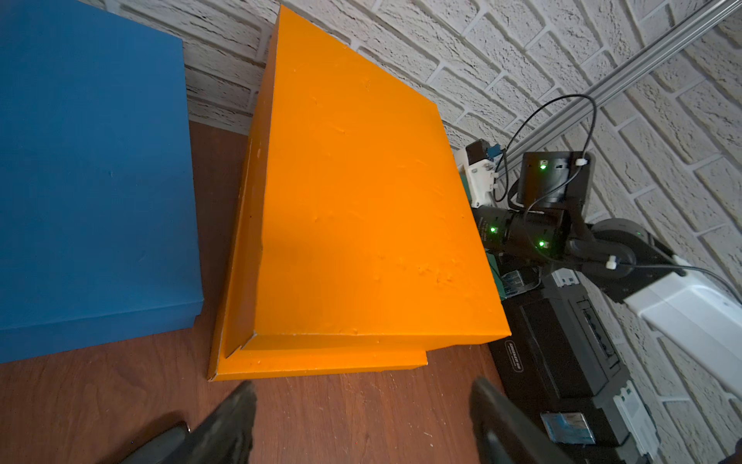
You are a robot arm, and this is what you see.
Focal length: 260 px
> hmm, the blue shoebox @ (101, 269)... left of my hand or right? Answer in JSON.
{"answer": "left"}
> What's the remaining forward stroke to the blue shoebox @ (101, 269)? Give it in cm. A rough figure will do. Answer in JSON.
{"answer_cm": 11}
